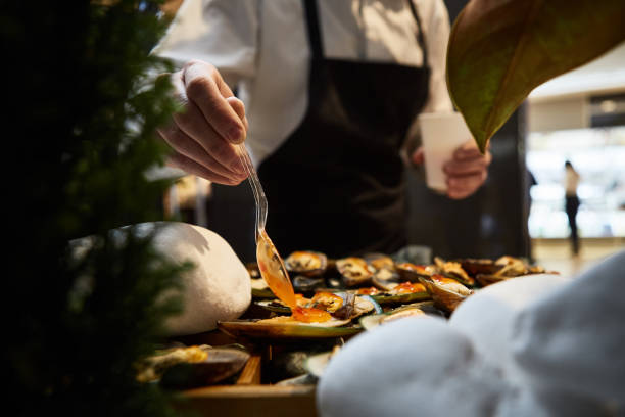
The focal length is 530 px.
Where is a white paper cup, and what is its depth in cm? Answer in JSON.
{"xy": [440, 144], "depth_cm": 63.8}
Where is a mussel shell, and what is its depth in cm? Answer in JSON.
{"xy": [287, 328], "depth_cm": 35.2}
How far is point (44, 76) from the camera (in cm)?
25.3
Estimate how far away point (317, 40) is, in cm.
81.6
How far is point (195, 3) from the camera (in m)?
0.799
